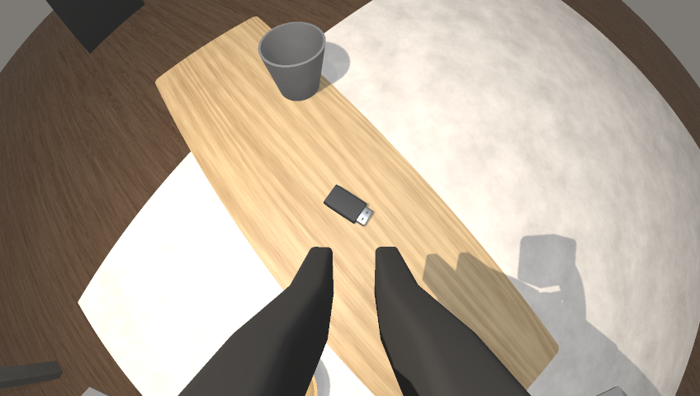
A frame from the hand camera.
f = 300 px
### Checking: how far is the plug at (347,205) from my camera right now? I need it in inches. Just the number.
13

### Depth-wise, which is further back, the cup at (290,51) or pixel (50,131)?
pixel (50,131)

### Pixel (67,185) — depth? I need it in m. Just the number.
1.14

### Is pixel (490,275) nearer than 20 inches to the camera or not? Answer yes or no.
yes

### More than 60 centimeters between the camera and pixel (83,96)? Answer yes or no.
yes

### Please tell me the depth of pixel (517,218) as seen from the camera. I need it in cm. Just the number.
33

